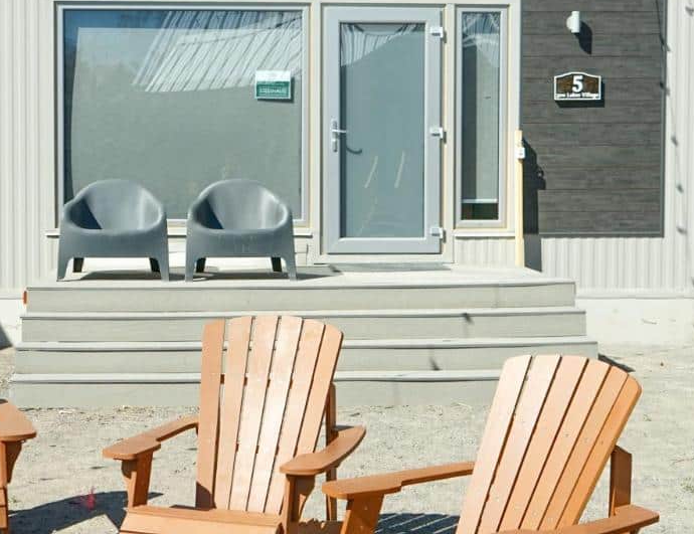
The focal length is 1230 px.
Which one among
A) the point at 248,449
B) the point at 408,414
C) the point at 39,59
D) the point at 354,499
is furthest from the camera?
the point at 39,59

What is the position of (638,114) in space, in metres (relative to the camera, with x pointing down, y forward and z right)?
(-1.11, 9.04, 2.10)

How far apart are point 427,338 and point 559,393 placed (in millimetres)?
3727

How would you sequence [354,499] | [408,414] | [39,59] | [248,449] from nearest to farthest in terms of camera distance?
1. [354,499]
2. [248,449]
3. [408,414]
4. [39,59]

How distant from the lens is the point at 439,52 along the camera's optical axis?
8.92m

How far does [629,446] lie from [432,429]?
3.09 feet

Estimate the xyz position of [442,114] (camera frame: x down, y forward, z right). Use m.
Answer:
(-1.11, 8.99, 0.69)

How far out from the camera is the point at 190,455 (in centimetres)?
560

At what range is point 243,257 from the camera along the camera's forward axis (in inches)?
308

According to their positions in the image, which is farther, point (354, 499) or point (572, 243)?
point (572, 243)

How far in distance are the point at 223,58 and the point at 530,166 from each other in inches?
92.6

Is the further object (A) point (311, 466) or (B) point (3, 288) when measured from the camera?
(B) point (3, 288)

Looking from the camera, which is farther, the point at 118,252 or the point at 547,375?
the point at 118,252

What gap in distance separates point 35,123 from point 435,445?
13.7 feet

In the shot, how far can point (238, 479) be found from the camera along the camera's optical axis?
3.99 m

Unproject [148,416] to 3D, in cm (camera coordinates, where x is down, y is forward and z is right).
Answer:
(79, 641, -104)

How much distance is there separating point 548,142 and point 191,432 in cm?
401

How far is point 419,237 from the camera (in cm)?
897

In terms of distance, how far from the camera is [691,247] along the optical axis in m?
9.07

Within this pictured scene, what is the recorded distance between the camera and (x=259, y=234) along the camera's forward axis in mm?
7401

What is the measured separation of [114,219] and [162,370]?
1.65 m

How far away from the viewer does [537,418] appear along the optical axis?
352 cm

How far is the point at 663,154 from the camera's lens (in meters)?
9.06
